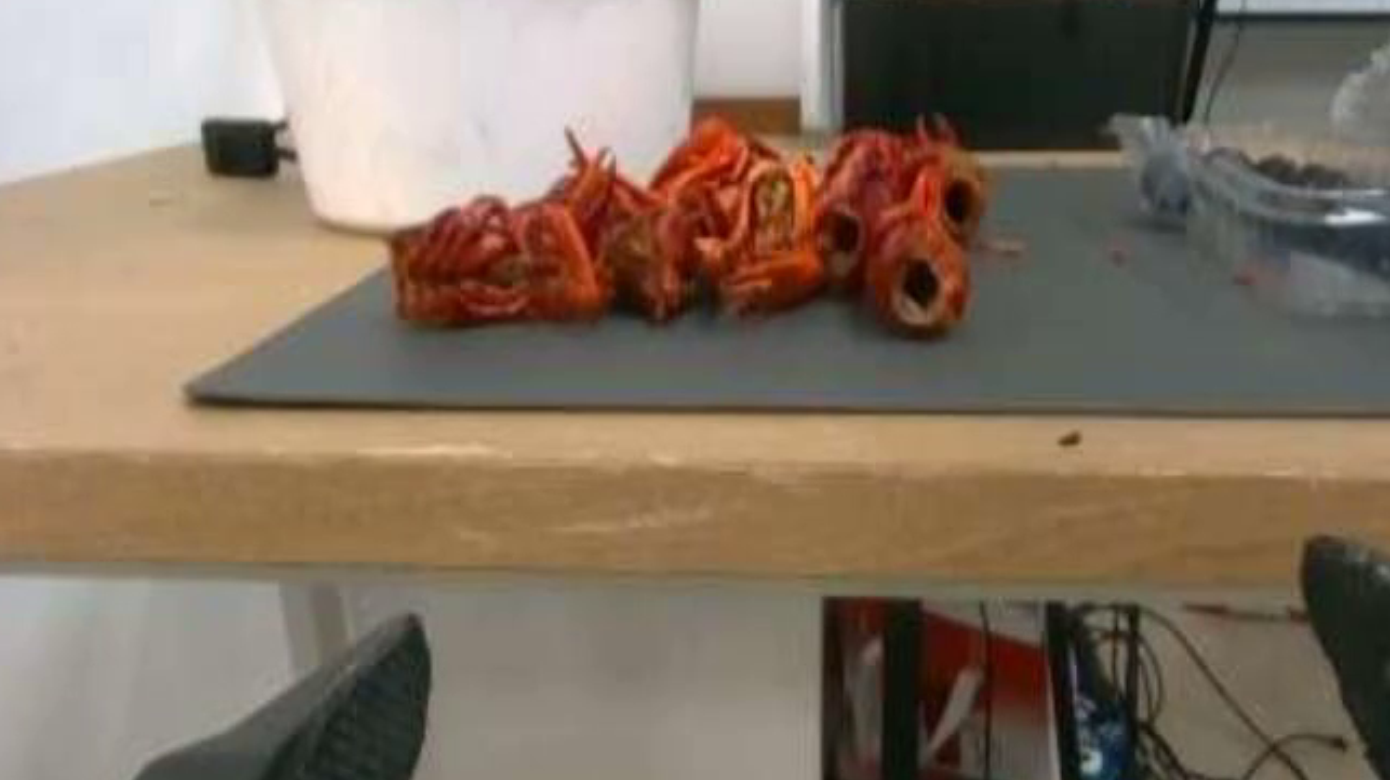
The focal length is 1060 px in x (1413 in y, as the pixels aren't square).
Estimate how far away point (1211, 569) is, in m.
0.241
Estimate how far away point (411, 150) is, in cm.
46.3
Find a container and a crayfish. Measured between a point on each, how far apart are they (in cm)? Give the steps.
Container: pixel (437, 59), depth ≈ 44.4 cm
Crayfish: pixel (638, 253), depth ≈ 34.0 cm
Offset in the image plane ≈ 12.8 cm
Depth offset = 44.4 - 34.0 = 10.4 cm
Distance = sqrt(offset in the image plane^2 + depth offset^2) = sqrt(12.8^2 + 10.4^2) = 16.5 cm
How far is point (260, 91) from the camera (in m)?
0.894
